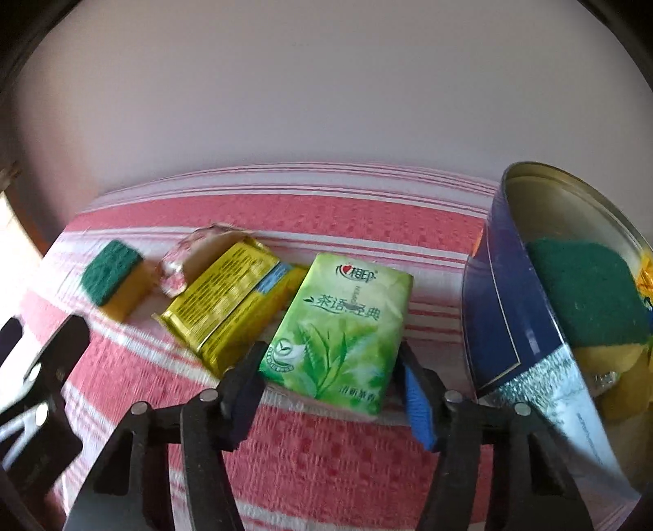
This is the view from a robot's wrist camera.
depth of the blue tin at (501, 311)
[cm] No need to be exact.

10

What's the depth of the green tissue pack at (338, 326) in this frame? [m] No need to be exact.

0.11

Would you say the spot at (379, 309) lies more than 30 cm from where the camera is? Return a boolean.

False

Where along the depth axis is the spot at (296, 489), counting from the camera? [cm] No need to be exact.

10

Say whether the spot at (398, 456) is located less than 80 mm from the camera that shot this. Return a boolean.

False

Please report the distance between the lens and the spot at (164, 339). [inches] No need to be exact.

6

